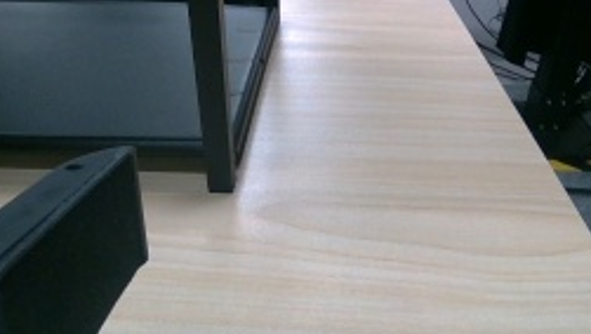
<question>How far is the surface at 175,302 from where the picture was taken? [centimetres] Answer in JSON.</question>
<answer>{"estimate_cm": 13.3}</answer>
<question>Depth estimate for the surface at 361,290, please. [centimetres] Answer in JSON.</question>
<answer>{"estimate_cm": 13.4}</answer>
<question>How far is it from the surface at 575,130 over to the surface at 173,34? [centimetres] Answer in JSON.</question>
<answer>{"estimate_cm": 124.6}</answer>
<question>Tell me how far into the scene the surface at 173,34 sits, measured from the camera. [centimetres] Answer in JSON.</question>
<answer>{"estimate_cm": 26.2}</answer>
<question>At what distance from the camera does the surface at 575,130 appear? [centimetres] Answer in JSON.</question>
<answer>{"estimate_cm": 124.2}</answer>
